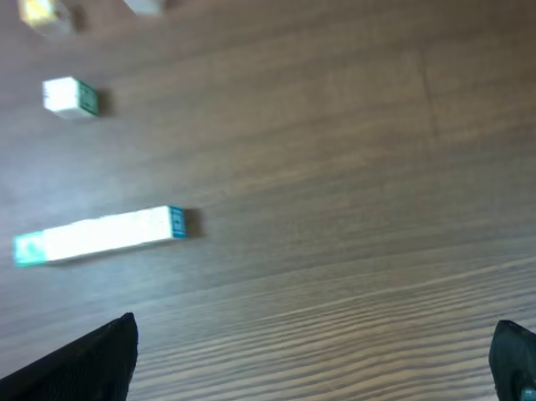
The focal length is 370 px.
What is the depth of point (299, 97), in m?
0.364
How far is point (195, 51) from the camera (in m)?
0.381
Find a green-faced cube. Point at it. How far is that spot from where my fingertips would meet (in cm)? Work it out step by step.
Where the fingertips would meet: pixel (313, 338), depth ≈ 9.5 cm
Green-faced cube: pixel (69, 95), depth ≈ 35.1 cm
Ahead = object depth - fingertip depth = 35.1 - 9.5 = 25.6 cm
Right of the fingertips ≈ -23.5 cm
Down from the fingertips ≈ -13.8 cm
Total distance = √(ahead² + right² + down²) = √(25.6² + (-23.5)² + (-13.8)²) = 37.4 cm
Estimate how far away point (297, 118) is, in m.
0.362
